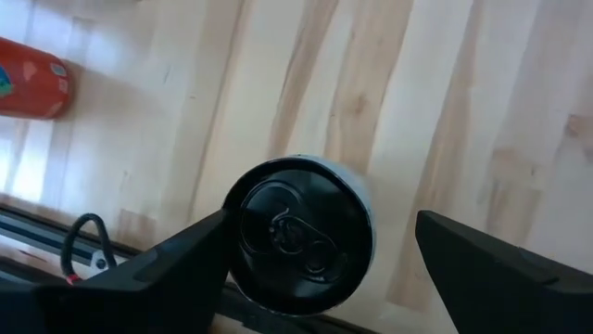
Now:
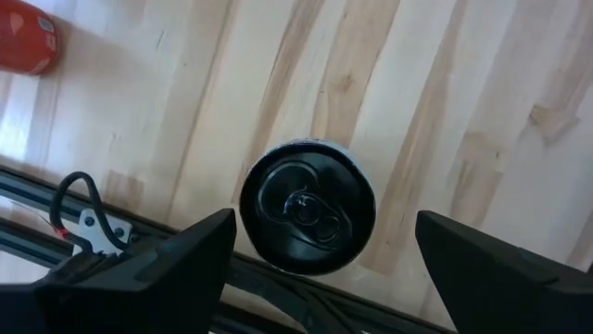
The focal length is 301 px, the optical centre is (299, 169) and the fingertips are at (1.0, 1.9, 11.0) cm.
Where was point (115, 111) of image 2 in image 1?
[126, 149]
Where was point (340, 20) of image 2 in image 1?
[348, 41]
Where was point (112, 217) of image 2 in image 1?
[121, 258]
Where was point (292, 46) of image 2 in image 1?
[299, 71]
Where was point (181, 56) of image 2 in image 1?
[187, 89]
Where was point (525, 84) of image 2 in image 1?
[557, 94]
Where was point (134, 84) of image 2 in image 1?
[144, 121]
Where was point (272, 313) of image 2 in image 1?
out of view
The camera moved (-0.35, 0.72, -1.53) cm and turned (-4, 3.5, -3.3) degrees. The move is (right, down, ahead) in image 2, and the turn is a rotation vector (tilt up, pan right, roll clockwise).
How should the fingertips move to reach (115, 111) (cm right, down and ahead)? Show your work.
In image 1: (126, 149)
Lens distortion: small
Corrected for the turn = (126, 149) rotated by (4, -3.5, 3.3) degrees = (101, 116)
Parallax in x = 101 - 115 = -14 px
Pixels from centre = 101 - 299 = -198 px
Depth = (focal length · move right - pixels from centre · move ahead) / parallax = (301 · (-0.35) - (-198) · (-1.53)) / (-14) = (-105.35 - 302.94) / (-14) = -408.29 / (-14) = 29.2 cm
Right of the camera ≈ -18.1 cm
Down from the camera ≈ -5.7 cm
Offset = (right, down, depth) - fingertips = (-18.1, -5.7, 29.2) - (1.0, 1.9, 11.0) = (-19.1, -7.6, 18.2) cm
Is that point where the fingertips would close? no
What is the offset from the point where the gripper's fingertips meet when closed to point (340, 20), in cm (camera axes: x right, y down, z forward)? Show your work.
In image 1: (348, 41)
Lens distortion: small
Corrected for the turn = (348, 41) rotated by (4, -3.5, 3.3) degrees = (339, 19)
Parallax in x = 339 - 340 = -1 px, too small to triangulate
Estimated depth ≈ 25.7 cm
Right of the camera = (x - centre x) · depth / focal length = (340 - 299) · 25.7 / 301 = 3.5 cm
Down from the camera = (y - centre y) · depth / focal length = (20 - 169) · 25.7 / 301 = -12.7 cm
Offset = (right, down, depth) - fingertips = (3.5, -12.7, 25.7) - (1.0, 1.9, 11.0) = (2.5, -14.6, 14.7) cm
Is that point where the fingertips would close? no
